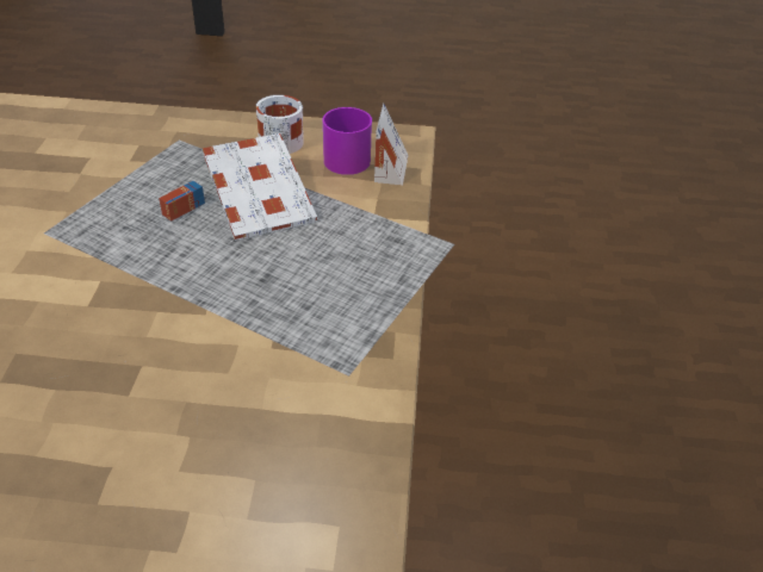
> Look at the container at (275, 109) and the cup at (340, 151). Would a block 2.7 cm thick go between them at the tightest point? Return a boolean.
true
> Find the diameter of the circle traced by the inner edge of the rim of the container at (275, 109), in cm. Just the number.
5.6
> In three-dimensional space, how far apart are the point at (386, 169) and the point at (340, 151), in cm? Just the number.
6.7
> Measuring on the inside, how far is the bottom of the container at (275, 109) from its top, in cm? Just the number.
5.0
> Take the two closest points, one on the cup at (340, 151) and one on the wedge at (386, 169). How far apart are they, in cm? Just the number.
1.1
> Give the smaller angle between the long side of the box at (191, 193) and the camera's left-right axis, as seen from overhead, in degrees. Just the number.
48
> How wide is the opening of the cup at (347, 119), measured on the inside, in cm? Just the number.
6.2
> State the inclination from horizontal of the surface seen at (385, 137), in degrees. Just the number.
65
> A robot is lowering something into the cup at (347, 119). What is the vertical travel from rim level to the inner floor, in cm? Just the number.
6.2
